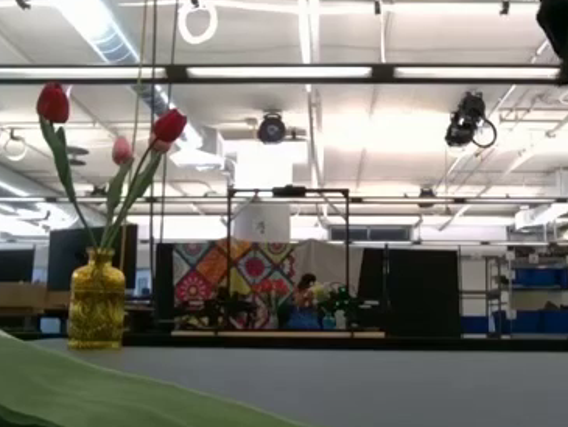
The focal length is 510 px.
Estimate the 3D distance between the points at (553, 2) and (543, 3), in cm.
0.6
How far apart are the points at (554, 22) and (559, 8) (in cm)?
1.1
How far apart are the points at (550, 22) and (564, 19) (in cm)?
1.0
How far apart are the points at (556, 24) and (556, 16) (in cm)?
0.6
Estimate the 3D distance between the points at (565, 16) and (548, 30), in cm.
1.6
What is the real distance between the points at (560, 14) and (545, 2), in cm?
1.6
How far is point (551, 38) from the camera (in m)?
0.390
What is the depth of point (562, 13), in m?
0.373
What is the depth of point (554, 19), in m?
0.379
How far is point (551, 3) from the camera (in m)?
0.372
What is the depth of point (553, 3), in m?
0.371
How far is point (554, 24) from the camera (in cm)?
38.2
